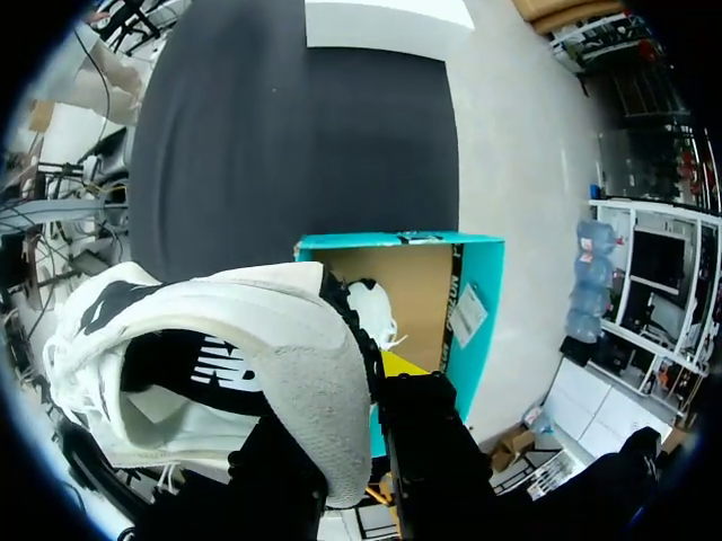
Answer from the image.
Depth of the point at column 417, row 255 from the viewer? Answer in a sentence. The point at column 417, row 255 has a depth from the camera of 437 mm.
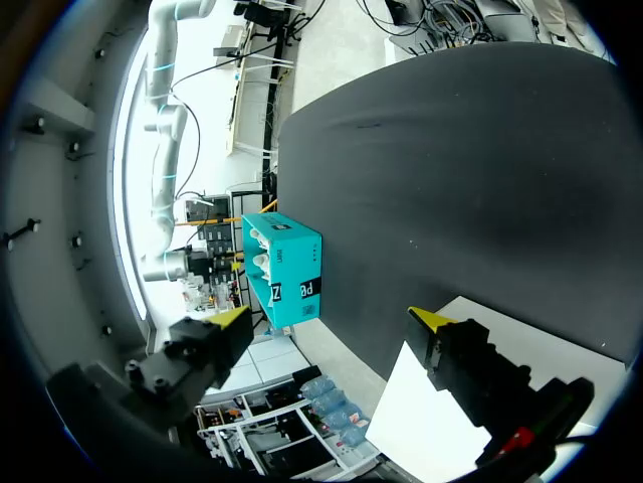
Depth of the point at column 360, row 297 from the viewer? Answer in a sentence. The point at column 360, row 297 has a depth from the camera of 489 mm.
